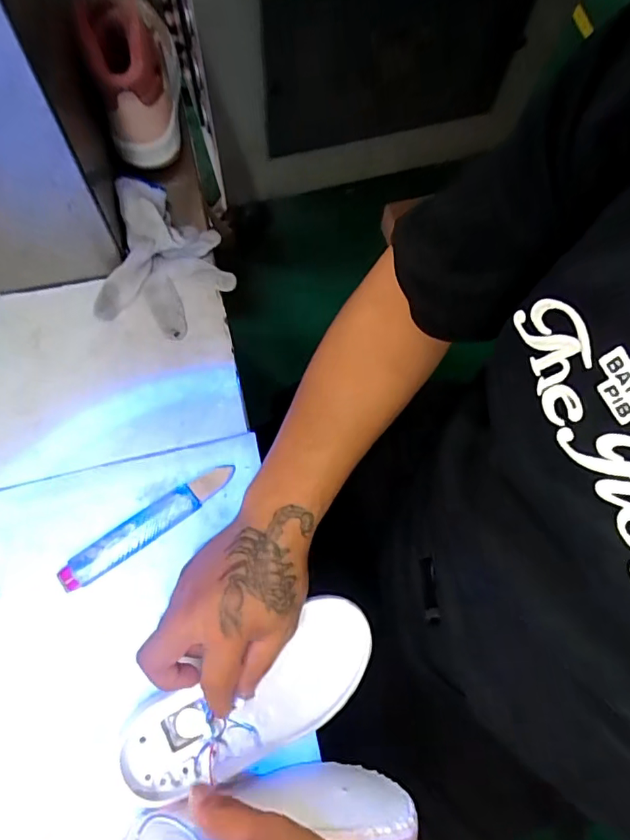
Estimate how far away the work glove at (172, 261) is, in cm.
53.4
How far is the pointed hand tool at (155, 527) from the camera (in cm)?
45.6
